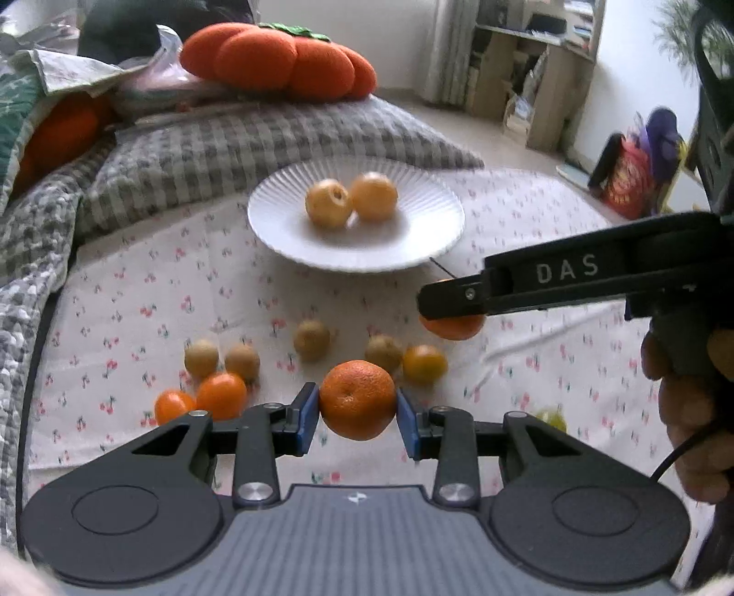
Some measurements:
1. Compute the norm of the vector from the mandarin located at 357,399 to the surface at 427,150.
45.2 centimeters
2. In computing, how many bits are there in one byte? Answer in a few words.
Eight bits
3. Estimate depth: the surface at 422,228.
33.3 centimeters
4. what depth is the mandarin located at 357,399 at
12.7 centimeters
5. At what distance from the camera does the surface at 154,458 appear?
6.6 centimeters
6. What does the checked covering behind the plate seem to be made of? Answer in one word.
Fabric
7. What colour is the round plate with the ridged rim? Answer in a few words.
White
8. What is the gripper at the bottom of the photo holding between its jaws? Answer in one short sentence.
It is holding a small orange citrus fruit.
